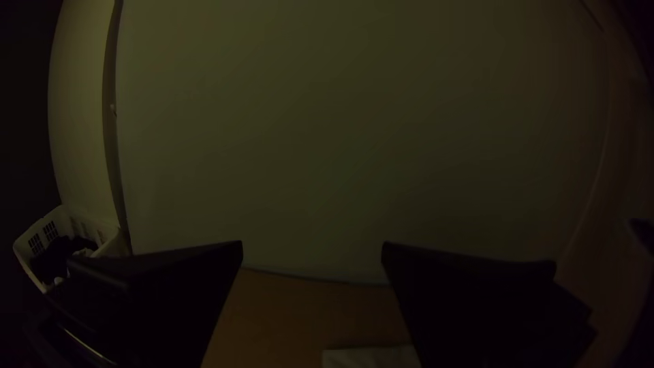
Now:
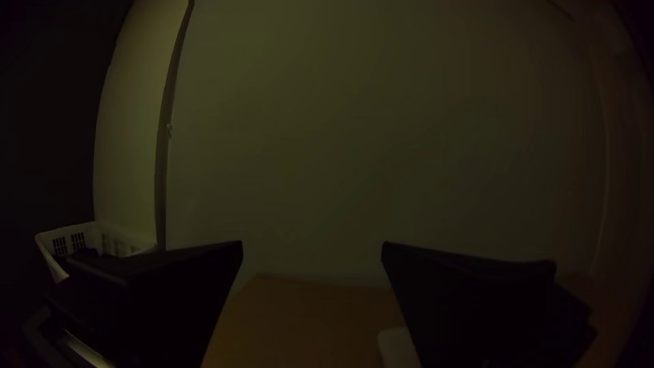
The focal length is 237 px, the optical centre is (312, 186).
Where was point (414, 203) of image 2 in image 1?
[377, 208]
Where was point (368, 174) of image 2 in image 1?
[329, 176]
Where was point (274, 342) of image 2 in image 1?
[234, 352]
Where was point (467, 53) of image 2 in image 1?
[476, 39]
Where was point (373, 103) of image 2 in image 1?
[344, 91]
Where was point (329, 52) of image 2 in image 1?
[293, 18]
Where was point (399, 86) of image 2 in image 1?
[381, 72]
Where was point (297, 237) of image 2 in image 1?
[252, 233]
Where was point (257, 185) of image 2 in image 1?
[206, 180]
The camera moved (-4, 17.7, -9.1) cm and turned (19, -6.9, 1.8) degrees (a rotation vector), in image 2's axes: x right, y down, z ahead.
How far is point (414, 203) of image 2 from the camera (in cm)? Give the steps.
Match in image 1: (377, 208)
Lens distortion: too large to triangulate
Estimated depth ≈ 57.4 cm
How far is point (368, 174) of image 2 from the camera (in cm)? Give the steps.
Match in image 1: (329, 176)
Lens distortion: small
With the camera's turn undone = (329, 176) rotated by (-19, 6.9, -1.8) degrees = (361, 256)
Shift in y = 256 - 174 = 82 px
Pixels from centre = 256 - 186 = 70 px
Depth = (focal length · move down - pixels from centre · move ahead) / shift = (237 · 17.7 - 70 · (-9.1)) / 82 = (4194.9 - (-637)) / 82 = 4831.9 / 82 = 58.9 cm
